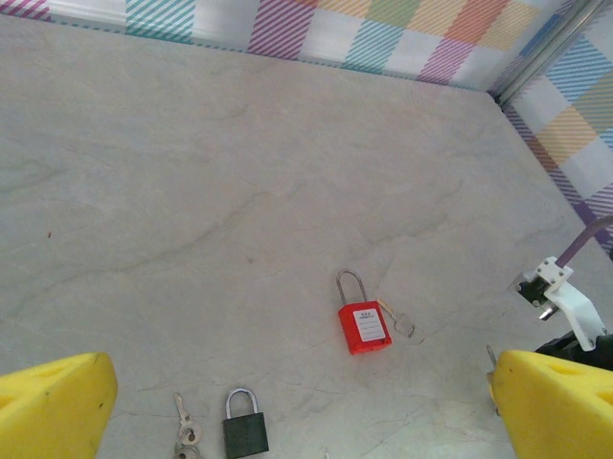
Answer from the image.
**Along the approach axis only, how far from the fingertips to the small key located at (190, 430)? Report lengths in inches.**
Close to 4.7in.

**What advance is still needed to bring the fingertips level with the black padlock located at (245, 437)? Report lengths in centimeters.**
11.8cm or so.

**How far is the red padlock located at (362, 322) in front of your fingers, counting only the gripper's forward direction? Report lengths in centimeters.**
The red padlock located at (362, 322): 22.0cm.

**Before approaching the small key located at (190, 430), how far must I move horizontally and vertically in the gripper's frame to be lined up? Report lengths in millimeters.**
In the gripper frame, pointing the fingers straight at the small key located at (190, 430) calls for a shift of 84mm left and 187mm down.

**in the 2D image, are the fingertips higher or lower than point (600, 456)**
In the 2D image, the fingertips appear higher than point (600, 456).

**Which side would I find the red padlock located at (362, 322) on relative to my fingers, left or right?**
Right, that's it.

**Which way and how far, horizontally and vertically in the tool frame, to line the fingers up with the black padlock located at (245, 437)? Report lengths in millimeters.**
Shift 43mm left and 193mm down.

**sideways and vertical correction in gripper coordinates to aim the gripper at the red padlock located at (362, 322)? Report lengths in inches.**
It's 2.3in right and 6.6in down in the gripper's frame.

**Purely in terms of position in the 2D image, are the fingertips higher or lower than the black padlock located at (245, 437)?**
In the 2D image, the fingertips appear higher than the black padlock located at (245, 437).

